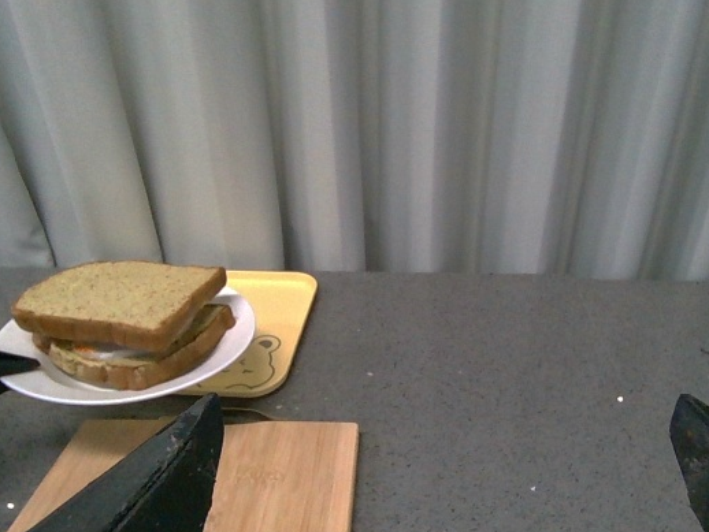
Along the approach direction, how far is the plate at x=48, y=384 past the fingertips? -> 0.236 metres
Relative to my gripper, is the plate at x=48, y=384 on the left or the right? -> left
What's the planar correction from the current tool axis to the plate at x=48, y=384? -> left 0.264 metres; down 0.197 metres
